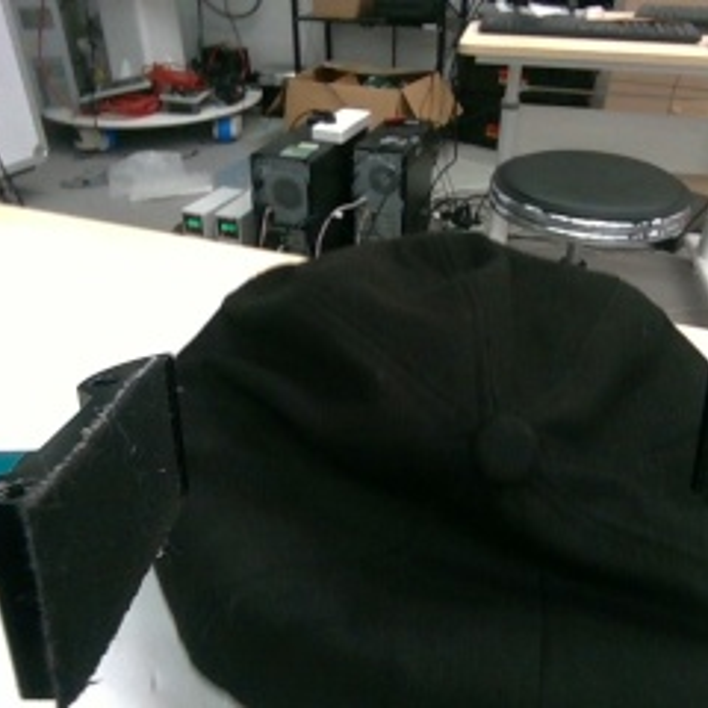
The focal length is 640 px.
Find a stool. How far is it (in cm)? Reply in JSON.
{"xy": [594, 199], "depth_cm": 96.4}
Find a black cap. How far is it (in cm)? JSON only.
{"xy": [455, 488], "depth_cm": 18.5}
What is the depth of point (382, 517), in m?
0.201
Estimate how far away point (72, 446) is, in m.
0.072
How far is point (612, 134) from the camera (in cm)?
161.6
